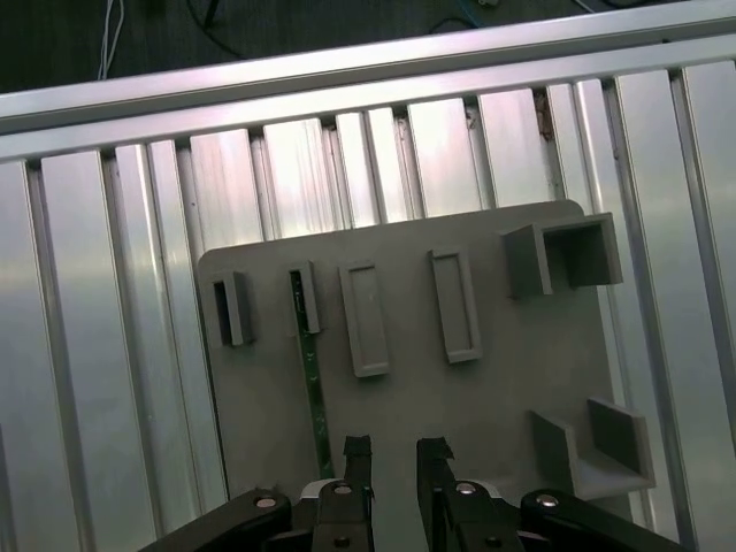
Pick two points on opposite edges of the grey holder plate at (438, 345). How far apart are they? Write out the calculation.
Actual size ≈ 20.6 cm
Edge pixels: (219, 413), (606, 358)
Size in the image = sqrt((606 - 219)^2 + (413 - 358)^2) = 391 px
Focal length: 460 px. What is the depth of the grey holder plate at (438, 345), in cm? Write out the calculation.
Distance from the camera = focal length * actual size / size in the image = 460 * 20.6 / 391 = 24.2 cm
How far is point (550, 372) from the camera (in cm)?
24.0
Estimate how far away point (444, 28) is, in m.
1.094
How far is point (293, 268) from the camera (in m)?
0.214
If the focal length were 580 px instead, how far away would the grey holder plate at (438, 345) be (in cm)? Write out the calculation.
Distance from the camera = focal length * actual size / size in the image = 580 * 20.6 / 391 = 30.6 cm
